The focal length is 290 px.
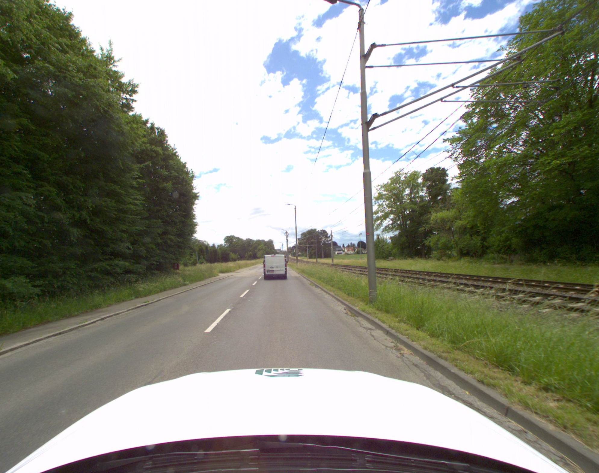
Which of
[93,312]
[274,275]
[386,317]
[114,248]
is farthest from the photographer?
[274,275]

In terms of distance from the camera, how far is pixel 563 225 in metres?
21.4

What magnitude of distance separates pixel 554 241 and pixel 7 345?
31367 mm

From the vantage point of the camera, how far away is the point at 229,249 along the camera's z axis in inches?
2860

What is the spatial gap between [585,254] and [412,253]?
28854mm

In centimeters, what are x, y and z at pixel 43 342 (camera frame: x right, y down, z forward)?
(-555, 226, 570)

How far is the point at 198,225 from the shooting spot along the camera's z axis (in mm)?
31116

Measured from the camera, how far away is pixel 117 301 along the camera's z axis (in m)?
12.1

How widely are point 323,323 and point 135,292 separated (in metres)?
10.6

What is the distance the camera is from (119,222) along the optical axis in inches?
595

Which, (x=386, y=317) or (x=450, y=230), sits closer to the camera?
(x=386, y=317)

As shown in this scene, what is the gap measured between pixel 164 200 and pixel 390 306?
23.0 meters

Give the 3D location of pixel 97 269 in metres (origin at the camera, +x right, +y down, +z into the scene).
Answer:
(-10.77, 1.74, 14.51)

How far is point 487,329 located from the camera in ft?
13.5

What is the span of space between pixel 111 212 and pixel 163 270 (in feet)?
42.3

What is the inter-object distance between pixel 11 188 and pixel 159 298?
650cm

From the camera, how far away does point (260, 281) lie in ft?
66.9

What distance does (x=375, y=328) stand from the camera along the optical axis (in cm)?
634

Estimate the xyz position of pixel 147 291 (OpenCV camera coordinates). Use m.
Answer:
(-8.02, 2.83, 14.46)

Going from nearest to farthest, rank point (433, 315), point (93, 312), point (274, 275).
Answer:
point (433, 315)
point (93, 312)
point (274, 275)

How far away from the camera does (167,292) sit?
15597 millimetres

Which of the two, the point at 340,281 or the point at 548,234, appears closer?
the point at 340,281

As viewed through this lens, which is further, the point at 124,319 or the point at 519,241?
the point at 519,241
